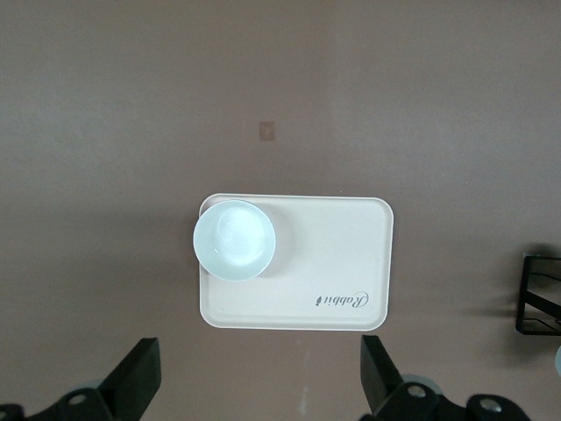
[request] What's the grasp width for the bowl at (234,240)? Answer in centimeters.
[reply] 11.8 cm
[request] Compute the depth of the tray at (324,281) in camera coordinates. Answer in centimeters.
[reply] 55.5 cm
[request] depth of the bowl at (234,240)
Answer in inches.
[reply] 20.9 in
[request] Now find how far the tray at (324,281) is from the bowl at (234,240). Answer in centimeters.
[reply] 16.1 cm
